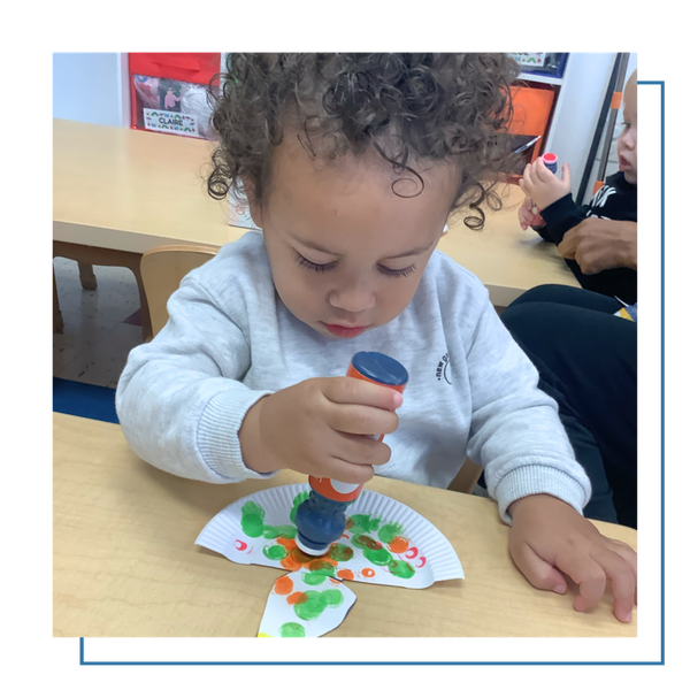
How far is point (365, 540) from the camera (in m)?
0.519
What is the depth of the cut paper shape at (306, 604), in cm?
45.3
